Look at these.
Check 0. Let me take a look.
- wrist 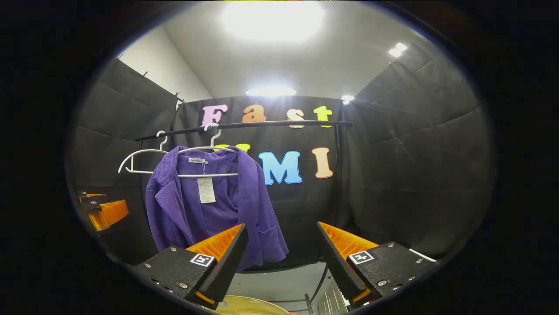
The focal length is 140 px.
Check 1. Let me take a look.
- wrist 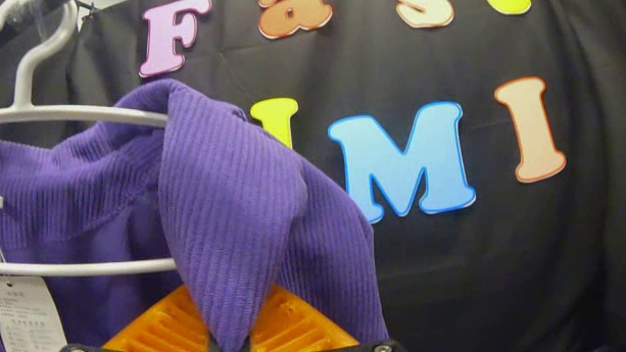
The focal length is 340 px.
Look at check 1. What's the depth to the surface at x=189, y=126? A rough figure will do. Around 0.12 metres.
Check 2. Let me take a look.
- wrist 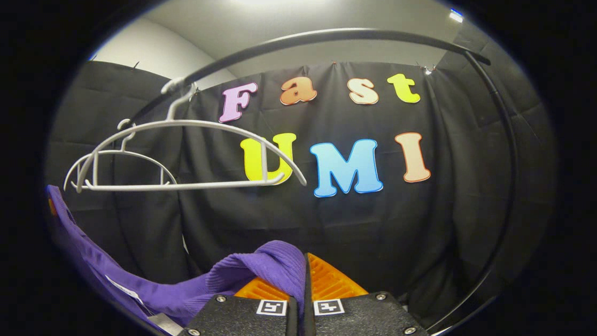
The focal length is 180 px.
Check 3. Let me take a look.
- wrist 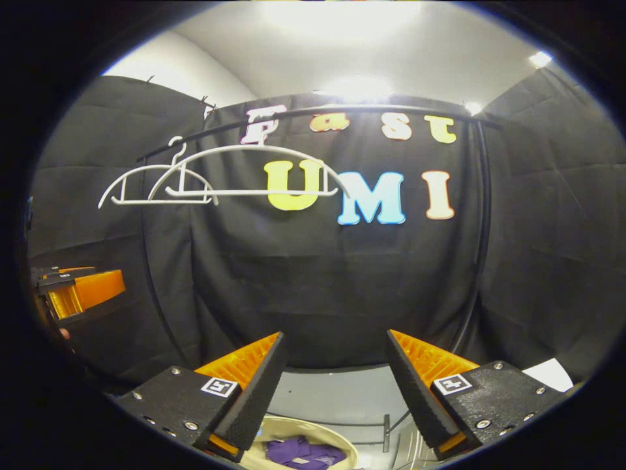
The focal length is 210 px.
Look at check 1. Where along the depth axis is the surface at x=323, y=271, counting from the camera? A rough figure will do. Around 0.15 metres.
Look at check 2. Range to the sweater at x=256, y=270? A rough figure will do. Around 0.10 metres.
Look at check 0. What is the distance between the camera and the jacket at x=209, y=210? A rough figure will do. Around 0.39 metres.
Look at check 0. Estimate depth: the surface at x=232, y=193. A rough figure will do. Around 0.46 metres.
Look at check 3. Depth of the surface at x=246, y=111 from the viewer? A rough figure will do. Around 1.09 metres.
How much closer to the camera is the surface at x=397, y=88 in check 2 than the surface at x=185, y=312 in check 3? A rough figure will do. 0.20 metres.
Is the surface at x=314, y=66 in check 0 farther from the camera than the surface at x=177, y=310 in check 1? Yep.
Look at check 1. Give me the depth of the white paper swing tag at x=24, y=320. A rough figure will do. Around 0.12 metres.
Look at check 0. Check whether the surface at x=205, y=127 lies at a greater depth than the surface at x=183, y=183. Yep.
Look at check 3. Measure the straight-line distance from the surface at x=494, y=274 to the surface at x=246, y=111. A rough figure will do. Around 1.73 metres.
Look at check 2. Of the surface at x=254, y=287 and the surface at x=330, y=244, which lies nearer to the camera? The surface at x=254, y=287.
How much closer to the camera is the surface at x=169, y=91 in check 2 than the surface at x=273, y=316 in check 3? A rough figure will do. 0.88 metres.
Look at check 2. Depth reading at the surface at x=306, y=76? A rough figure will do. Around 0.96 metres.
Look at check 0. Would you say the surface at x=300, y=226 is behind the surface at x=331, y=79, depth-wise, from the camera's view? Nope.
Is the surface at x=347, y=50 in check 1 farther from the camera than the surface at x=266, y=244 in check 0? Yep.
